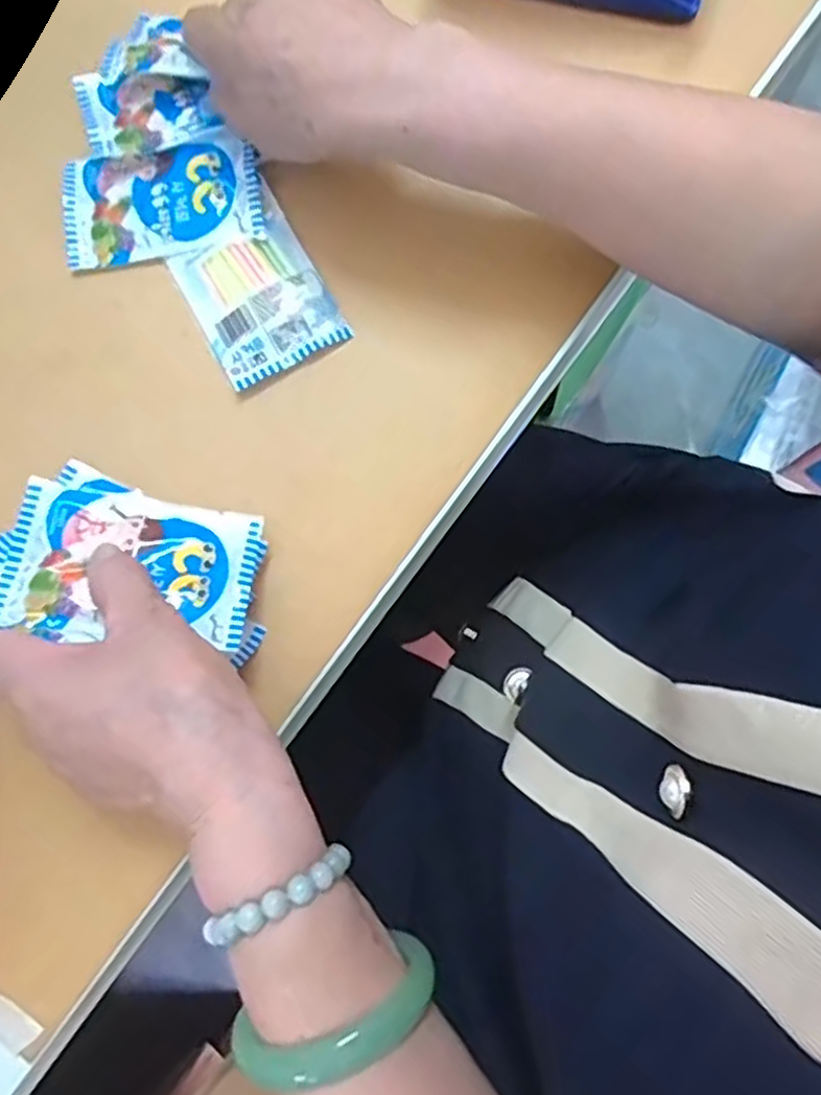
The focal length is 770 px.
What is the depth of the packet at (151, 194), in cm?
39.8
